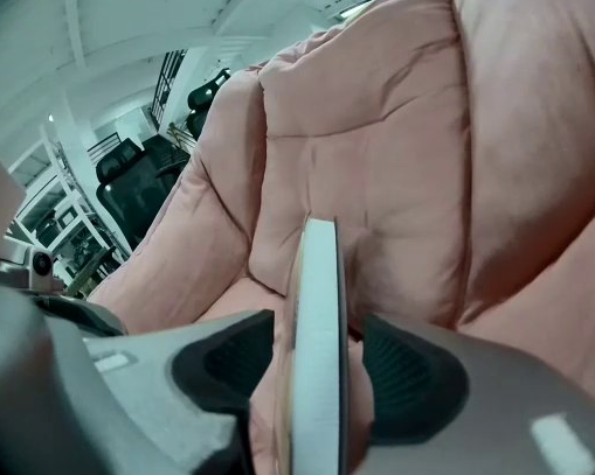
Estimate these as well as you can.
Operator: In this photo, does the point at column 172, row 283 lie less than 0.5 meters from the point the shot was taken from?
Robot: yes
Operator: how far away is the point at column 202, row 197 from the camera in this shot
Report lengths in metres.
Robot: 0.35
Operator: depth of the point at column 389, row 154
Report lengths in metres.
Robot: 0.17
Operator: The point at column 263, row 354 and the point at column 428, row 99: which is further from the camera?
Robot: point at column 428, row 99
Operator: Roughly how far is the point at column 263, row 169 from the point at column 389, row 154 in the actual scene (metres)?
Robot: 0.26
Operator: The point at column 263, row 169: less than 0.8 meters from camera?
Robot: yes
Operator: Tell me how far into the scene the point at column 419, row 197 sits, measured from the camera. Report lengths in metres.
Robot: 0.15
